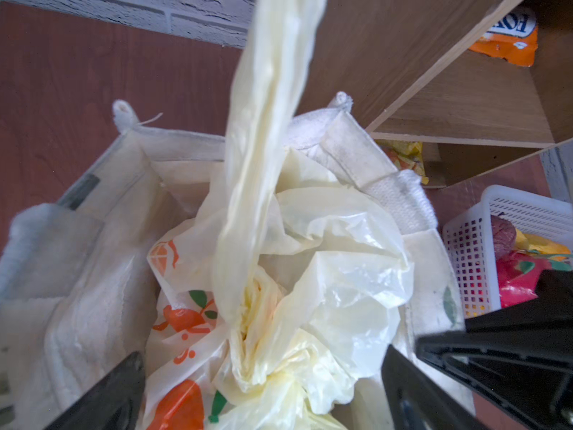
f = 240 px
Estimate the true distance between the pale-yellow plastic bag @ (329,268) and the spot at (501,363). Use centimetres. Number only.
12.7
Depth ordering question: the pale-yellow plastic bag @ (329,268) in front of the spot at (496,46) relative to the camera?
yes
Using depth, how far is the spot at (67,36) from the spot at (53,276)? Use centimetres. Number only.
43.8
From where the camera is, is the spot at (310,245) the more distant one compared to the spot at (67,36)?
no
Check which of the spot at (134,138) and the spot at (501,363) is farther from the camera.
spot at (501,363)
camera to the spot at (53,276) distance pls
Use centimetres. Number only.
10.0
